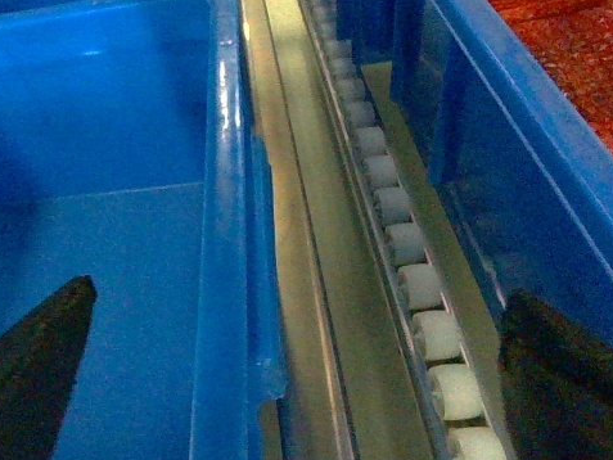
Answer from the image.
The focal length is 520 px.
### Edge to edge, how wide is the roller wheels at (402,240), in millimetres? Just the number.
25

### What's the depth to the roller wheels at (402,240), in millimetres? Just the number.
369

